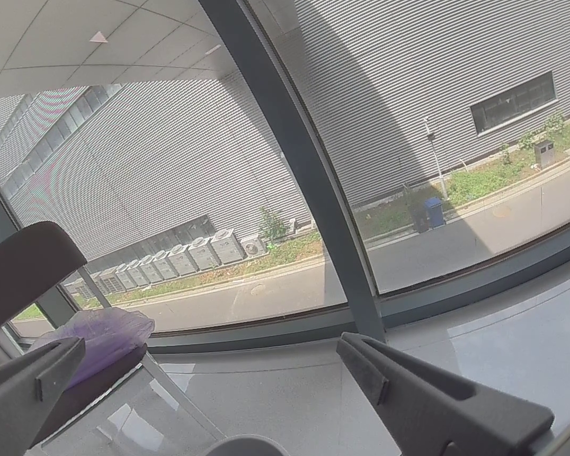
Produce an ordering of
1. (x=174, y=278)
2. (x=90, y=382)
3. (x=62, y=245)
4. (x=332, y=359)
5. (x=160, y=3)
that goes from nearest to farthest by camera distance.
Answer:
(x=90, y=382) < (x=160, y=3) < (x=62, y=245) < (x=332, y=359) < (x=174, y=278)

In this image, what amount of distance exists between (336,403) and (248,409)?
270mm

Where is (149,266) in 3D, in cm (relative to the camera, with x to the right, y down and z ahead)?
(-50.8, 15.5, 95.9)

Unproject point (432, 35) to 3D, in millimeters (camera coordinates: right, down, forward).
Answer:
(360, -413, 522)

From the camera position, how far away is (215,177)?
75.5cm

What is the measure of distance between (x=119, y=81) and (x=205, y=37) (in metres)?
0.299

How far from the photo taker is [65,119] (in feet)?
2.308

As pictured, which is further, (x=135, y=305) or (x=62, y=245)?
(x=135, y=305)

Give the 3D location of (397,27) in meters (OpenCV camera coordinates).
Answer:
(0.276, -0.428, 0.523)

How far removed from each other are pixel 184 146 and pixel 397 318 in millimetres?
811

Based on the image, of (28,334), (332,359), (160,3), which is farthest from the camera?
(28,334)

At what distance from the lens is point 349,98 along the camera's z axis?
616 mm

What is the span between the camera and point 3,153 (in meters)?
0.791

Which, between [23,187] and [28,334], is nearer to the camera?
[23,187]

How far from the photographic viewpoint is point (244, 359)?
0.966 metres

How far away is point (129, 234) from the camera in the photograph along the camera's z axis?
0.896 m

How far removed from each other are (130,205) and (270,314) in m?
0.639

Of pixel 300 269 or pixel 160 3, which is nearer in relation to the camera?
pixel 160 3

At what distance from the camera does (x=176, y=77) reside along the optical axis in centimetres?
61.9

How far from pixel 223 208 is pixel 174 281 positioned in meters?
0.394

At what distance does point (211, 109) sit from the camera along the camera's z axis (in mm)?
658

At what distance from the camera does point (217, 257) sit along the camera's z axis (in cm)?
89.6

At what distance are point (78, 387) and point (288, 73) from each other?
0.843m
